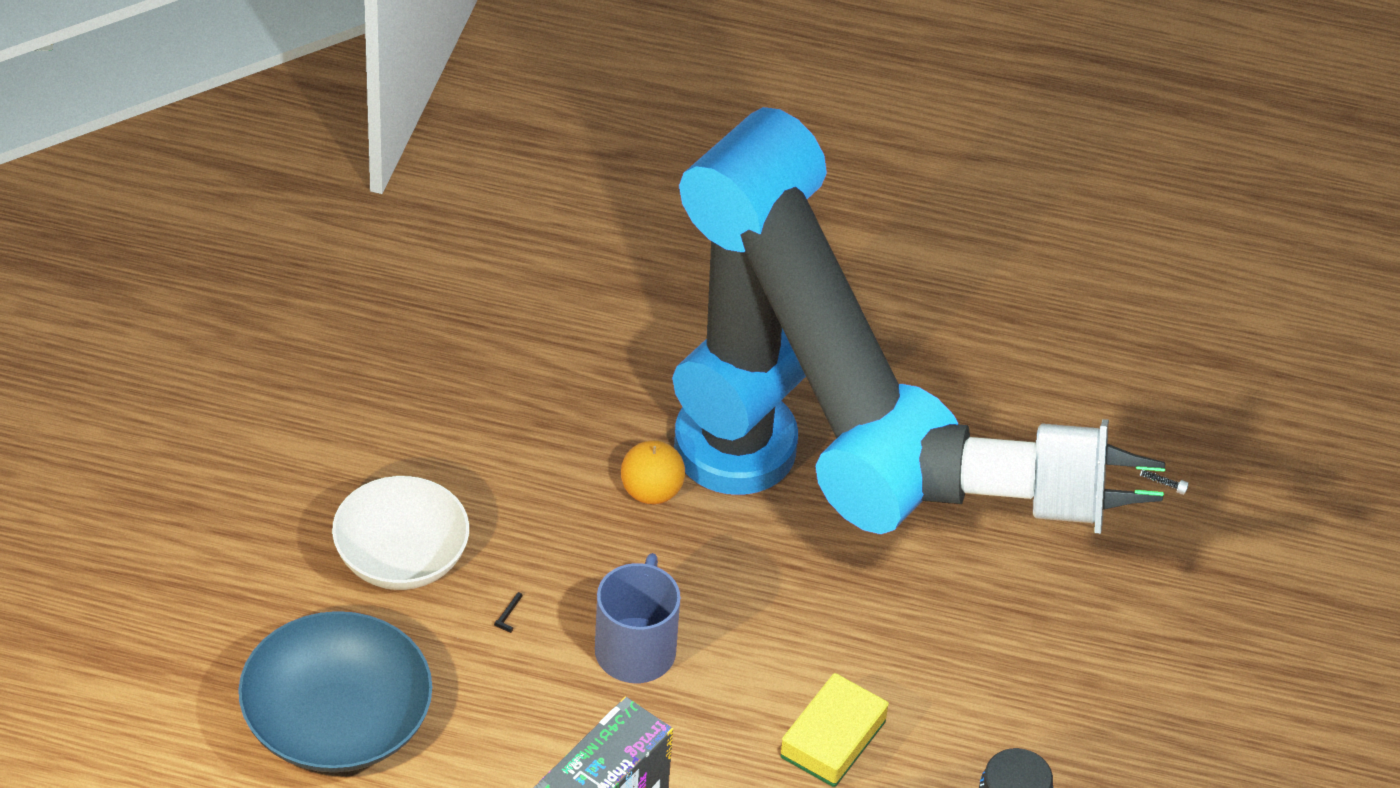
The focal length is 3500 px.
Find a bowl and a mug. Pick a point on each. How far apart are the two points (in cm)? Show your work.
Bowl: at (400, 532), depth ≈ 358.3 cm
Mug: at (637, 622), depth ≈ 352.3 cm
Gap in the image plane ≈ 25.9 cm
Depth gap = 358.3 - 352.3 = 6.0 cm
Total distance = sqrt(gap in the image plane^2 + depth gap^2) = sqrt(25.9^2 + 6.0^2) = 26.6 cm
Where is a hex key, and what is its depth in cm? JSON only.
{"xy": [507, 612], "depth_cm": 352.1}
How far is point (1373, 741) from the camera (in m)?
3.478
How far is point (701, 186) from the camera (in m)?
3.351
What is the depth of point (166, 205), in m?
3.873
